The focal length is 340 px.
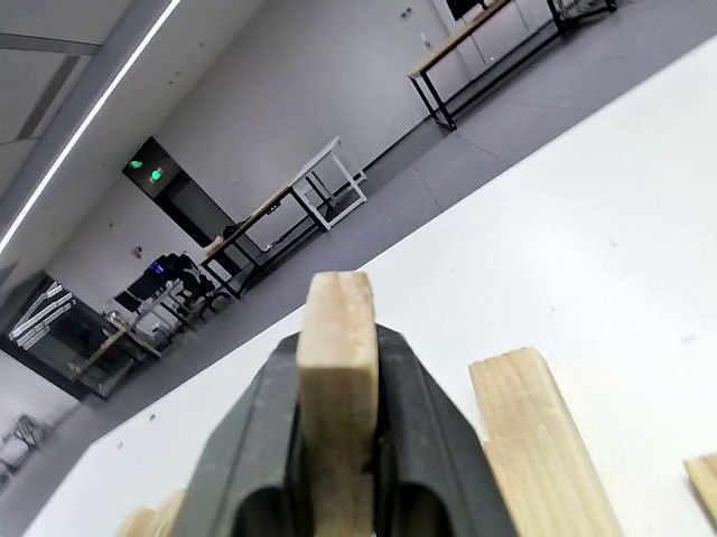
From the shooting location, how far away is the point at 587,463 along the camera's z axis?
133mm

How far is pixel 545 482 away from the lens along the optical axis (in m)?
0.133

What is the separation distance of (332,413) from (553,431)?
0.126 m

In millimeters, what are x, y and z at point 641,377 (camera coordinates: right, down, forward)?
(135, 41, 161)

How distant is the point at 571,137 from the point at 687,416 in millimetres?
315

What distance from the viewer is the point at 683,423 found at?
138mm

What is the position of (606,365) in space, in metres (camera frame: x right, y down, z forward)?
(0.130, 0.038, 0.176)

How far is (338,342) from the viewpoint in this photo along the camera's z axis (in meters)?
0.063

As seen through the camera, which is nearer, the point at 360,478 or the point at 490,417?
the point at 360,478

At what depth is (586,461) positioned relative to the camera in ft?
0.439

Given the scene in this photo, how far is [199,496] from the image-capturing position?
0.052 m

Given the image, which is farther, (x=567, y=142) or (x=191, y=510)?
(x=567, y=142)

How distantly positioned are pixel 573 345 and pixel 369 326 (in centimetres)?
17.9

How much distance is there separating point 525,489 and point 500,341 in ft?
0.366

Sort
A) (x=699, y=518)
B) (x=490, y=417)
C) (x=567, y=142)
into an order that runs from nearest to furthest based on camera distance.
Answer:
(x=699, y=518) → (x=490, y=417) → (x=567, y=142)

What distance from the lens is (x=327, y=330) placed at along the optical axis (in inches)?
2.61

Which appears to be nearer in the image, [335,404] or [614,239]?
[335,404]

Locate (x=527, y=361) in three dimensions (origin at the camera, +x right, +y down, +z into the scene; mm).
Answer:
(88, 36, 175)

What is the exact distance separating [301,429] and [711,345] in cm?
19.2

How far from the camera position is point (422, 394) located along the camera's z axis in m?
0.065

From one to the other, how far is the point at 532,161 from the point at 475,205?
0.244ft

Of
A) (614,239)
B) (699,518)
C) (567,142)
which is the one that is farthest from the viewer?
(567,142)

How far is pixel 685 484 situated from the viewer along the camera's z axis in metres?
0.124
